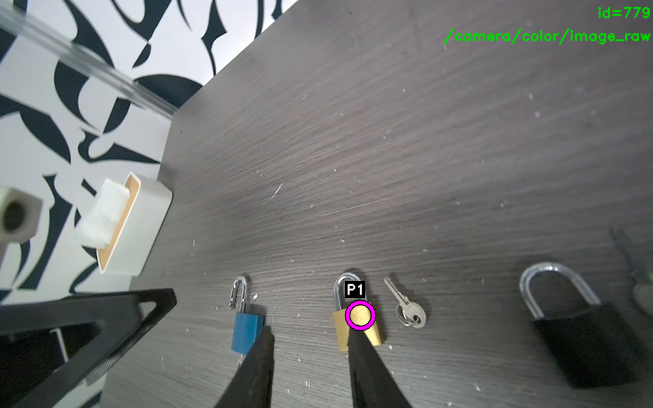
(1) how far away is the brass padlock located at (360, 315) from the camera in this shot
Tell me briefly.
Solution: Its depth is about 7 in.
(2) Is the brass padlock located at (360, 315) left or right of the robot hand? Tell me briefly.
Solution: Looks like right.
